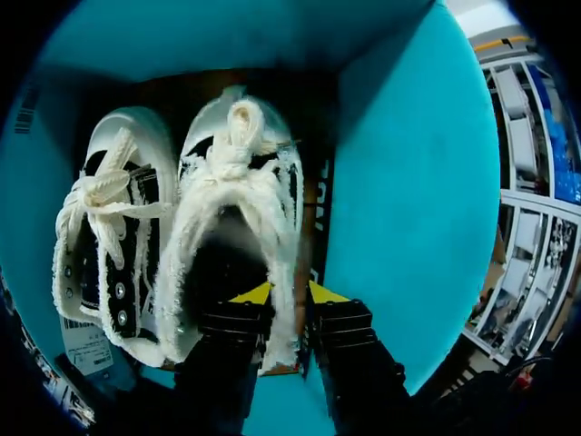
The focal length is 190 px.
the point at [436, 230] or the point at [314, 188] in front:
The point at [436, 230]
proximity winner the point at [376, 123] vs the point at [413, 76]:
The point at [413, 76]
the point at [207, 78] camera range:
14 centimeters
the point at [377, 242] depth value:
11 centimeters
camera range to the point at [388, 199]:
10 centimeters
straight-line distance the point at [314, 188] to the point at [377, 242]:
8 centimeters
